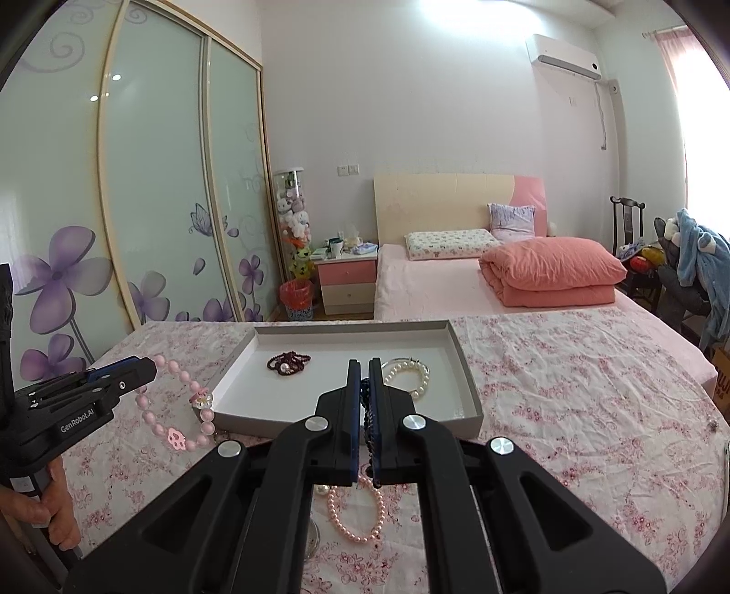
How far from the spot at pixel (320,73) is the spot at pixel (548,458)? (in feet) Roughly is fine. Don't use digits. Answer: Nine feet
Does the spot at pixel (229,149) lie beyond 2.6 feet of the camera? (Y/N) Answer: Y
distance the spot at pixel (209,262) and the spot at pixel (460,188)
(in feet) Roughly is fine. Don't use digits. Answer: Six feet
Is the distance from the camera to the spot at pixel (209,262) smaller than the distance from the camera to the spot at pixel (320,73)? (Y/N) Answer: Y
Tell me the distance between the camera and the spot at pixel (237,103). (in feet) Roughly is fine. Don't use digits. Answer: Five feet
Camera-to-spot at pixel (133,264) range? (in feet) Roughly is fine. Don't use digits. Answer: Three feet
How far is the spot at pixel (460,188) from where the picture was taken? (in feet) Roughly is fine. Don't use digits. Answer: Seven feet
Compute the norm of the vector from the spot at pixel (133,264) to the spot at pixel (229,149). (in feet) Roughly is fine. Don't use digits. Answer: Four feet
